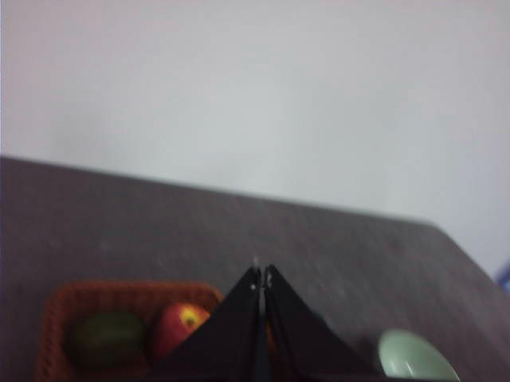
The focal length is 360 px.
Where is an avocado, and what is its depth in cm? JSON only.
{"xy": [108, 338], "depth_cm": 36.7}
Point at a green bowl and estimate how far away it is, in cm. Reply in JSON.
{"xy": [406, 356], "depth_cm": 58.4}
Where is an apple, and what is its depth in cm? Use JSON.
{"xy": [179, 320], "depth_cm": 39.5}
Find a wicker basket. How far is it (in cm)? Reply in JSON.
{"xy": [76, 300], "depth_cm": 39.7}
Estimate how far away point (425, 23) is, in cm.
75.2
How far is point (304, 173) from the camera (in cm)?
87.4
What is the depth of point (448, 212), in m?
1.13
